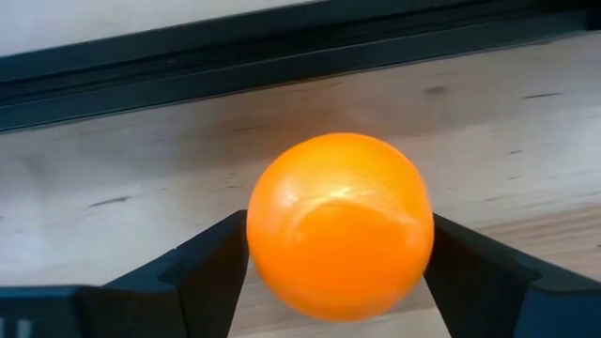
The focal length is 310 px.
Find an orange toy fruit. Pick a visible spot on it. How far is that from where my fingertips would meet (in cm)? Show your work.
Where the fingertips would meet: at (334, 223), depth ≈ 10.9 cm
Orange toy fruit: at (341, 223), depth ≈ 7.2 cm
Ahead = object depth − fingertip depth = 7.2 − 10.9 = -3.7 cm
Right of the fingertips ≈ -0.2 cm
Down from the fingertips ≈ -0.6 cm
Distance = √(ahead² + right² + down²) = √((-3.7)² + (-0.2)² + (-0.6)²) = 3.8 cm
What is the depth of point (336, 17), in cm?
8.8
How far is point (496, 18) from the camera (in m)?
0.096
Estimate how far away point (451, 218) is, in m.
0.115
